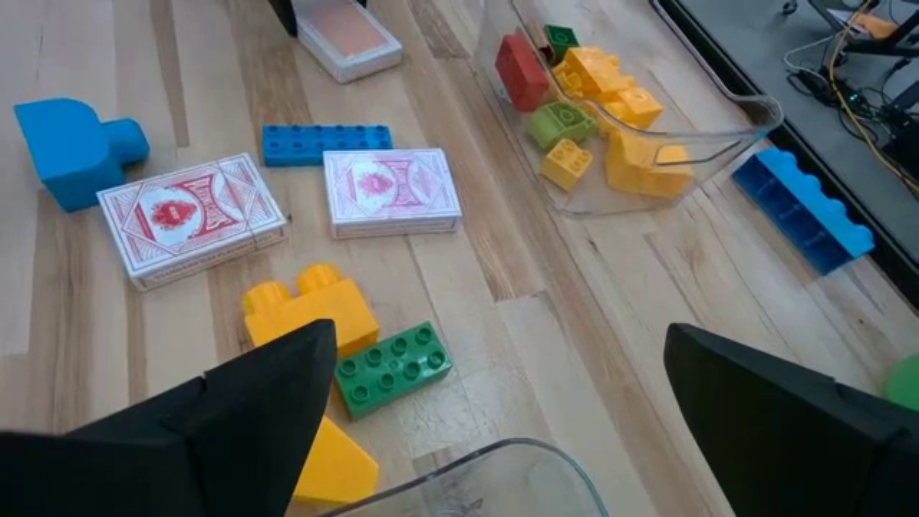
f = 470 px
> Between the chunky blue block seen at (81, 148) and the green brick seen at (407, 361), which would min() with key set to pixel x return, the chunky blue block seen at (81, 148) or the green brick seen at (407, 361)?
the chunky blue block
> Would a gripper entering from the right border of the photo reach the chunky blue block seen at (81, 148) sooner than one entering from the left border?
no
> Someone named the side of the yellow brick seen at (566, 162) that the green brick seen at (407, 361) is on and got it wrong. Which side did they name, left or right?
right
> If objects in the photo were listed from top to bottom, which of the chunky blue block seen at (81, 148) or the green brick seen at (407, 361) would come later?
the green brick
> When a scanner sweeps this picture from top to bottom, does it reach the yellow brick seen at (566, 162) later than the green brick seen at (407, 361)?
no
